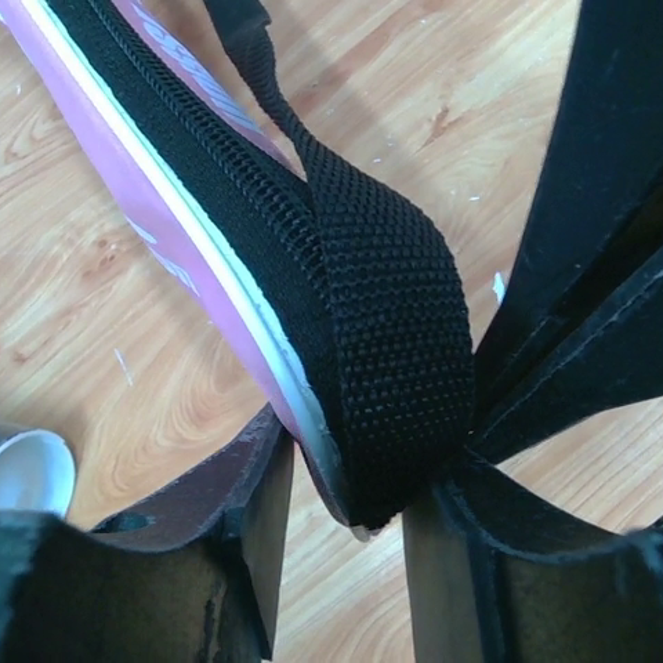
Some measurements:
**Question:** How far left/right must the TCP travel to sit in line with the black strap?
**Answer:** 0.8 centimetres right

